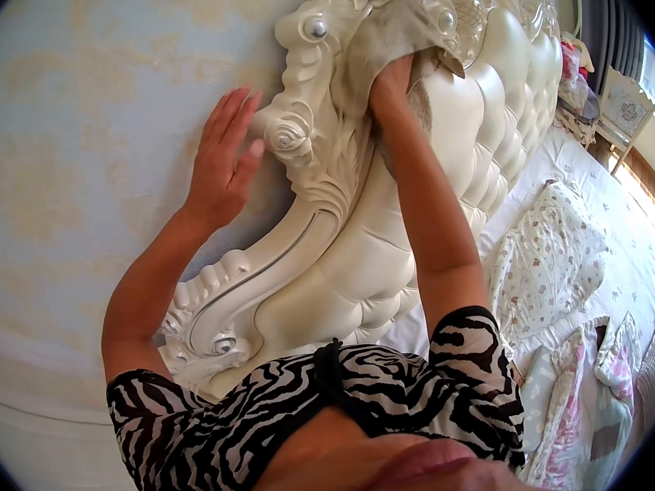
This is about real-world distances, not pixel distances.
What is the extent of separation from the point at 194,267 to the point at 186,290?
0.066 meters

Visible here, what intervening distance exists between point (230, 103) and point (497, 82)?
0.540 m

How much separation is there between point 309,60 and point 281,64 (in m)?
0.051

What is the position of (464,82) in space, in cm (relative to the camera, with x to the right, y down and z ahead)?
(24.1, -27.6, 32.0)

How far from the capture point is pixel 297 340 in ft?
1.707

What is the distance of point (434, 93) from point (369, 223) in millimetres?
238

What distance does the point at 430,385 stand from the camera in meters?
0.204

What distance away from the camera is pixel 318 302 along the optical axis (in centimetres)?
44.9

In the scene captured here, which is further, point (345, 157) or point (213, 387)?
point (213, 387)

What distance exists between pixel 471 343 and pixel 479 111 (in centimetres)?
41.6

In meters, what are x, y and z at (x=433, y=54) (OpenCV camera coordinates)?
(0.162, -0.279, 0.269)

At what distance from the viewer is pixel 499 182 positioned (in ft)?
2.173

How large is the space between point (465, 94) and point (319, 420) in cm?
50.5

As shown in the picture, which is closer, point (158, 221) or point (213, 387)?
point (158, 221)

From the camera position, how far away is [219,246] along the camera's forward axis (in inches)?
16.97

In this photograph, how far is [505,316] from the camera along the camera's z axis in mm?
732

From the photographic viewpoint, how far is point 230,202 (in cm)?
24.8

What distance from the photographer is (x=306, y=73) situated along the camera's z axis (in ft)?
0.785

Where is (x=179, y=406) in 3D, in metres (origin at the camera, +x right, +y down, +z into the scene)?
(-0.166, 0.189, 0.210)

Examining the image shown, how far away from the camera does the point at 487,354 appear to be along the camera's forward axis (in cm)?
19.7
